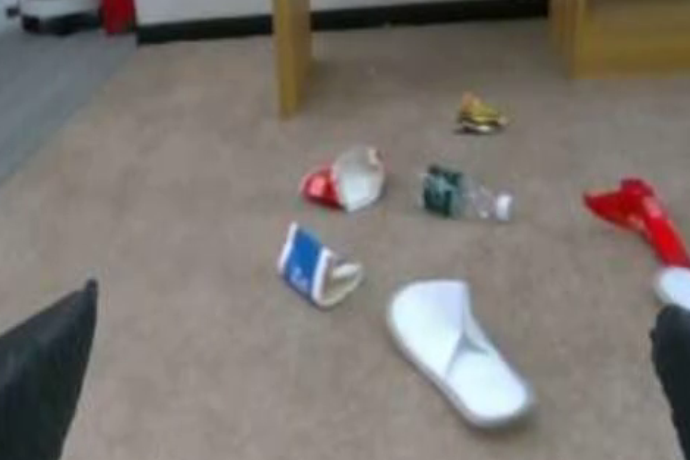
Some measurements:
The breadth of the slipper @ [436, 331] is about 0.088 m.
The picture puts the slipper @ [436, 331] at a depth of 0.890 m.
